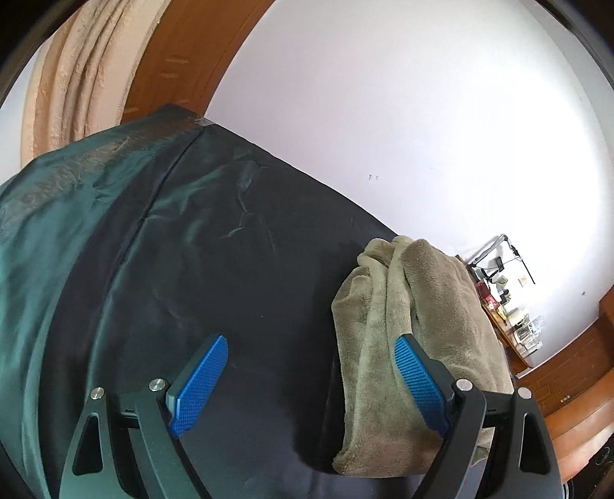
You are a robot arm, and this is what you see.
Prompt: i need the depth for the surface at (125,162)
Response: I'd say 206 mm.

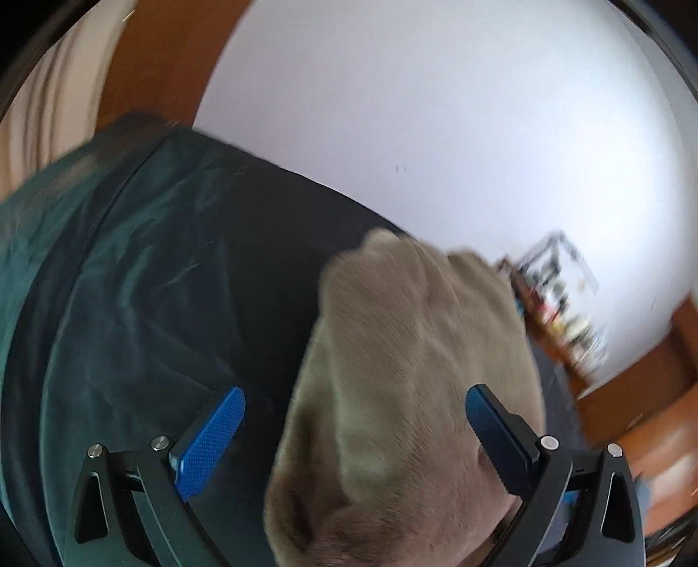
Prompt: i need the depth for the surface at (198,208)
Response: I'd say 235 mm.

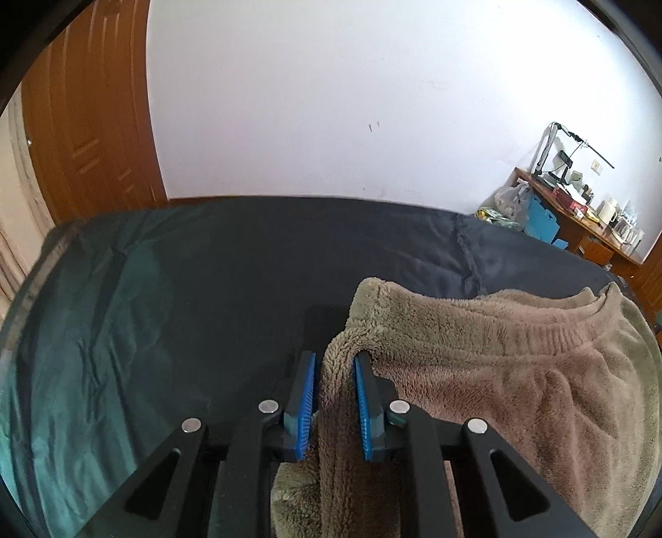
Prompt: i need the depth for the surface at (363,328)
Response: I'd say 123 mm.

